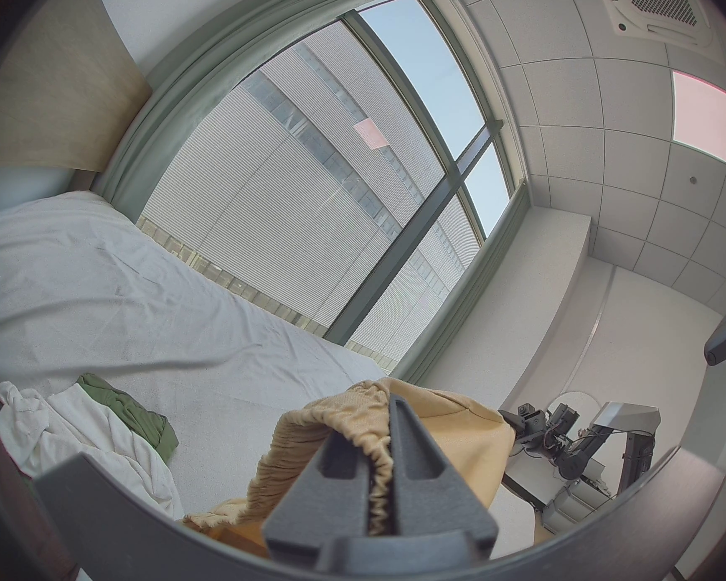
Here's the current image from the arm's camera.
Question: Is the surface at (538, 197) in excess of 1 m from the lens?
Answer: yes

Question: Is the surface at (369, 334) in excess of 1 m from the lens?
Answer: yes

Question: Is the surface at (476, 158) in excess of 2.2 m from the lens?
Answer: no

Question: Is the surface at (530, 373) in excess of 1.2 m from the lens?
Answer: yes

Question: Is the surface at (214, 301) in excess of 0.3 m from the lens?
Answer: yes

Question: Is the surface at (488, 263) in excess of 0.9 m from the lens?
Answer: yes

